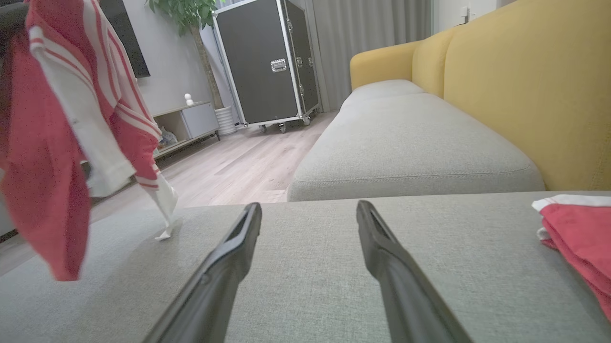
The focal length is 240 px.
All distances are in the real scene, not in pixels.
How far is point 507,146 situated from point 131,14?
128.62 inches

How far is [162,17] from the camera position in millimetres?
2594

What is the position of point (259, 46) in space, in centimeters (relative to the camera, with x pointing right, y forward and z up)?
(-45.4, 229.5, 142.2)

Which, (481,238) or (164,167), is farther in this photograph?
(164,167)

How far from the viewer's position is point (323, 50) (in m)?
3.153

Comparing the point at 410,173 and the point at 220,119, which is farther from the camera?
the point at 220,119

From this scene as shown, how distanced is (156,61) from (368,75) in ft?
7.519

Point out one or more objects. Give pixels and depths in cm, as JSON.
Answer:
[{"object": "yellow sofa", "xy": [515, 95], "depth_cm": 58.1}, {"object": "low cabinet", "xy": [188, 124], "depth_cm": 249.0}, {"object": "potted plant", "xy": [183, 14], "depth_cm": 268.9}]

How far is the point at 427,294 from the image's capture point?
0.064m

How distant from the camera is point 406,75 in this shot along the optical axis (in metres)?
2.284

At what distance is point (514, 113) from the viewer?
587mm

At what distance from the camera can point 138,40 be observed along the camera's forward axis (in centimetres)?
233.8

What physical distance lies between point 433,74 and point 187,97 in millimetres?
2584

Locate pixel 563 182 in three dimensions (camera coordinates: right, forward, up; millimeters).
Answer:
(498, 433, 16)

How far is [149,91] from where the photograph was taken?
2445 mm

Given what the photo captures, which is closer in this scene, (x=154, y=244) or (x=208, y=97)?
(x=154, y=244)

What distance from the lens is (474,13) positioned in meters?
1.507

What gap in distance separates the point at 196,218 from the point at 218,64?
3.606 meters
